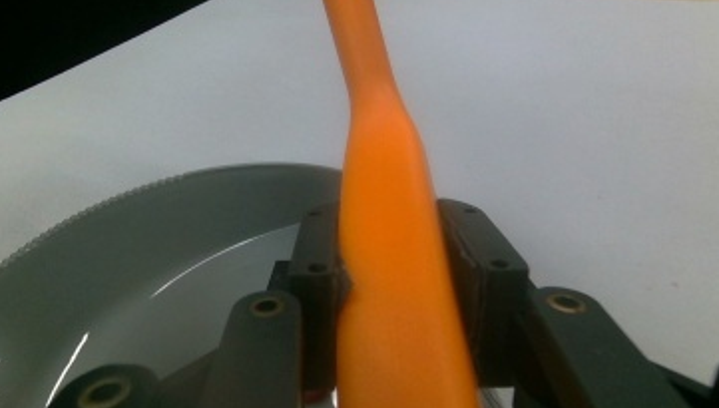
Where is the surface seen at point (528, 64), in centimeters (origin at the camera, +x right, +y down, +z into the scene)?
(10.5, -8.6, 27.1)

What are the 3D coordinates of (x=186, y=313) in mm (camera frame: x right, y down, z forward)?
(-66, 42, 163)

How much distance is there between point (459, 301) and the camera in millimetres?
83

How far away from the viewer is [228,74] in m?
0.322

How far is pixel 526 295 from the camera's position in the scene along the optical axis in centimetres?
7.4

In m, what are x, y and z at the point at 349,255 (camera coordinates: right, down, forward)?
(-0.002, 0.011, 0.088)

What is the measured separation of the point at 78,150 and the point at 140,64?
12.6cm

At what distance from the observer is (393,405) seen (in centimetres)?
6.5

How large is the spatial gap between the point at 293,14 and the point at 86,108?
0.195 m

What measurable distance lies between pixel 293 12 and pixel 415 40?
0.143 m

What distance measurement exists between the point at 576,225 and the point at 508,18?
0.213m

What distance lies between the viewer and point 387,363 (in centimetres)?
7.0

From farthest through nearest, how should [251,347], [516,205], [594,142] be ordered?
1. [594,142]
2. [516,205]
3. [251,347]

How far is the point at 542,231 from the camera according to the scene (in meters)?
0.171

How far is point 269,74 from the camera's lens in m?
0.312

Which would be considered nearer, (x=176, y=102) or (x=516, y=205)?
(x=516, y=205)

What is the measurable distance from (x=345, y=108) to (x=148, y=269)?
0.146 metres

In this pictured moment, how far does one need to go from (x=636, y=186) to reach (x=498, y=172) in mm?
55

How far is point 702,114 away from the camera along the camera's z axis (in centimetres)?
21.2

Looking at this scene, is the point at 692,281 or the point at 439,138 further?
the point at 439,138

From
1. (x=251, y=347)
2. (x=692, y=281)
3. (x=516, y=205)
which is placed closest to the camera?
(x=251, y=347)

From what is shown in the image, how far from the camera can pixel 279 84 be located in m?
0.298

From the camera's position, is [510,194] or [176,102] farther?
[176,102]
